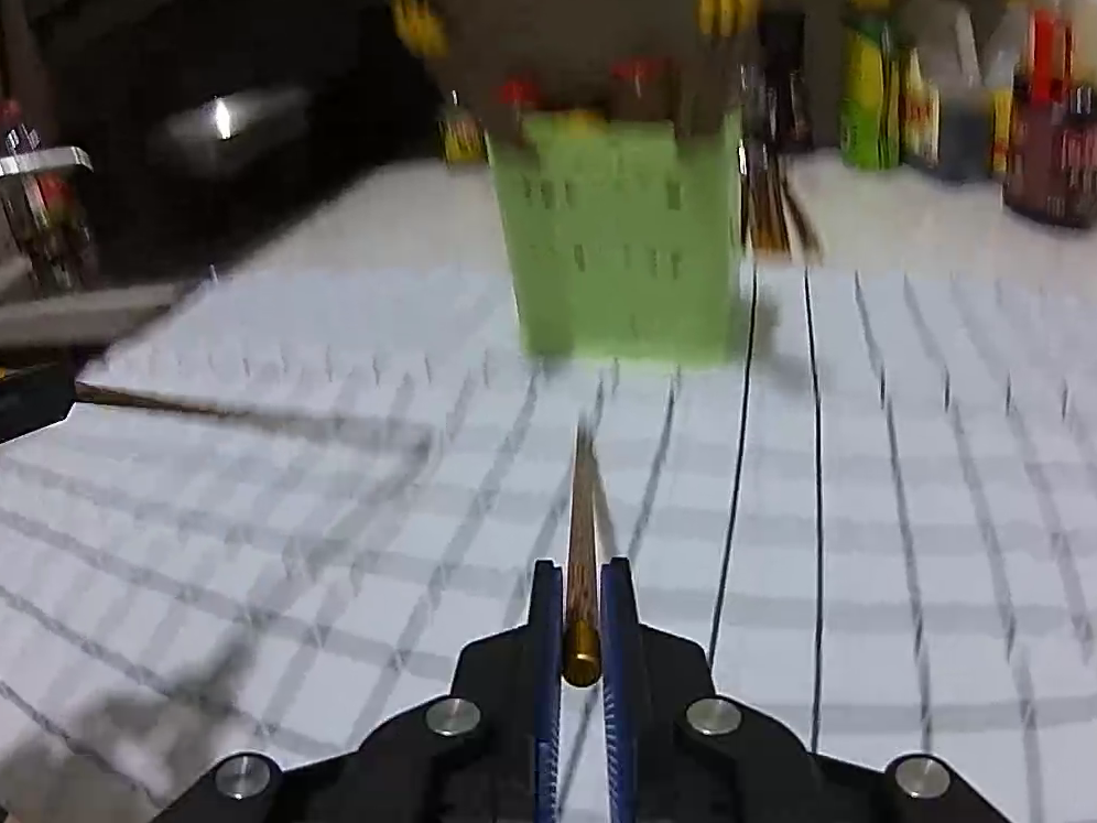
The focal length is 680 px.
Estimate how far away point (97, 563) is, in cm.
30.0
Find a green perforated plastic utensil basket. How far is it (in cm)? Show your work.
Pixel: (620, 248)
Edge pixels: (504, 240), (740, 238)
Span in the image = √((740 − 504)² + (240 − 238)²) = 236 px
Physical span ≈ 13.9 cm
Distance from the camera = focal length × physical span ÷ span in the image = 680 × 13.9 ÷ 236 = 40.1 cm
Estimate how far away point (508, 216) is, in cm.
39.0
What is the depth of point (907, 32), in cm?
64.2
